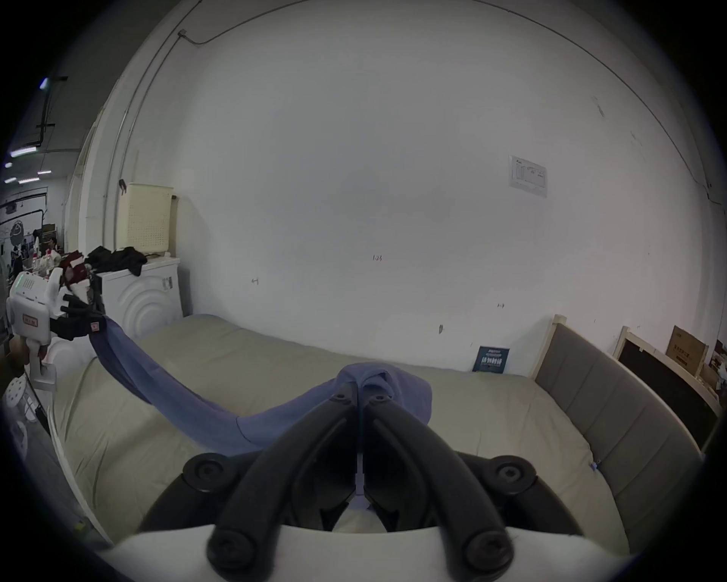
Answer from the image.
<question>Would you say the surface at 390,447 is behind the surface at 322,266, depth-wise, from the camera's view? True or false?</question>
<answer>false</answer>
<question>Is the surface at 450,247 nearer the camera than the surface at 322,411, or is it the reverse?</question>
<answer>the surface at 322,411</answer>
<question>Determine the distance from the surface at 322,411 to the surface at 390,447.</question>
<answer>~3 centimeters</answer>
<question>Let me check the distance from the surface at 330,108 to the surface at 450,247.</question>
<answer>~90 centimeters</answer>
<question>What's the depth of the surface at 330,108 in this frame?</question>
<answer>~81 centimeters</answer>
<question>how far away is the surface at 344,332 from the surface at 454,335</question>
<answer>~53 centimeters</answer>
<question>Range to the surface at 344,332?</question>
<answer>~104 centimeters</answer>
